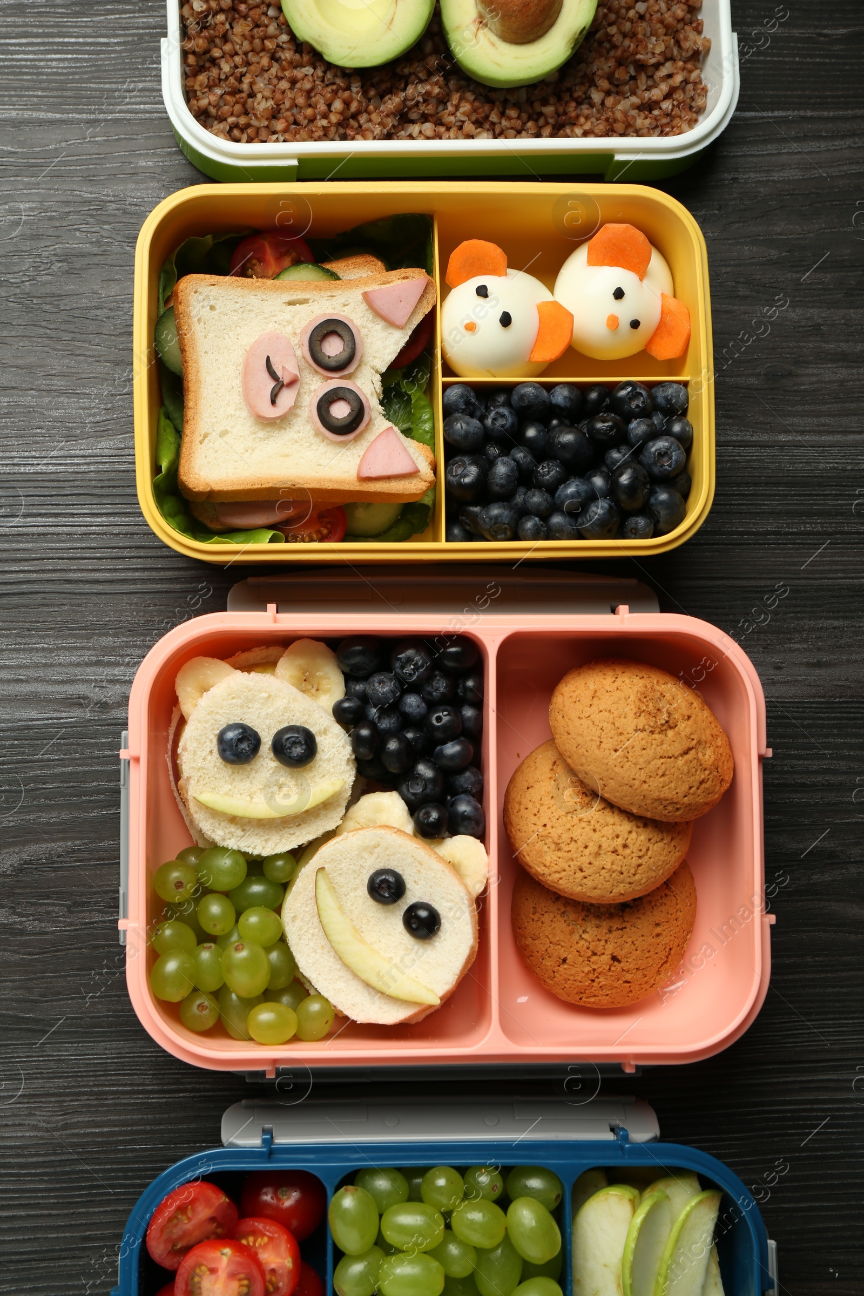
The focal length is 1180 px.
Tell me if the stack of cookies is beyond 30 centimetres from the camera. Yep.
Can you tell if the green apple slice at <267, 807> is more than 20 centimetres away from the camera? Yep.
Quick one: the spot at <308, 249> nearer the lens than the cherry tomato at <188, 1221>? Nope.
